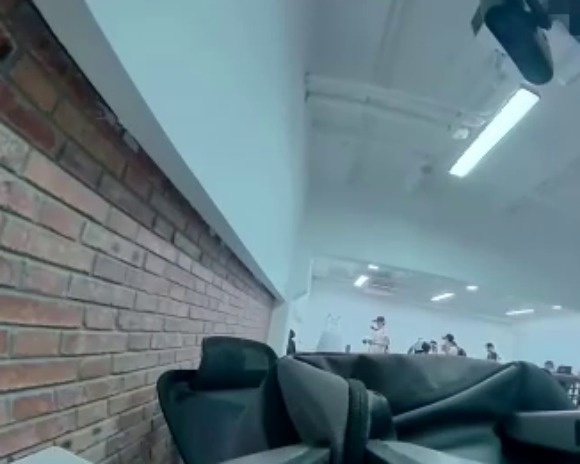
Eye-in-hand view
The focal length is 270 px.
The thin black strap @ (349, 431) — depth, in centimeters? About 8.3 centimeters from the camera.
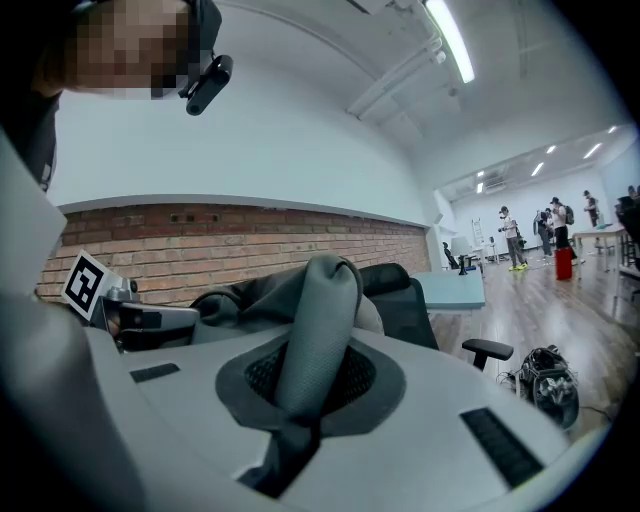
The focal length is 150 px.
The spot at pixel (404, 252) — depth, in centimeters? About 166.4 centimeters from the camera.
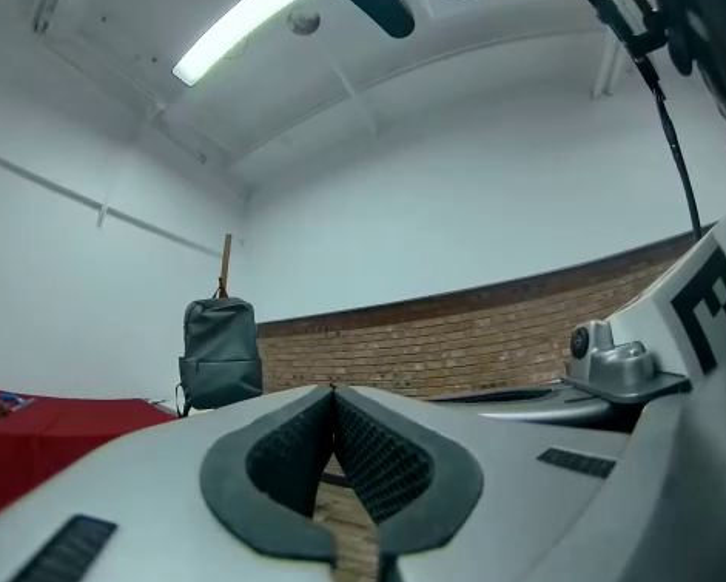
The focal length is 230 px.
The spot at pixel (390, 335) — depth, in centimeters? About 169.0 centimeters from the camera.
